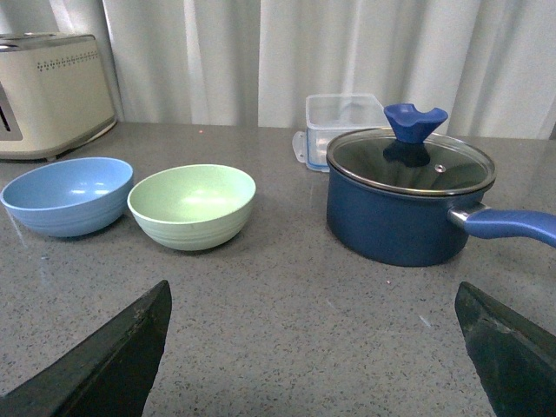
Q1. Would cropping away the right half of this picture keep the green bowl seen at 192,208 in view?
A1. yes

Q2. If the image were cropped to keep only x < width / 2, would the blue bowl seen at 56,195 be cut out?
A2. no

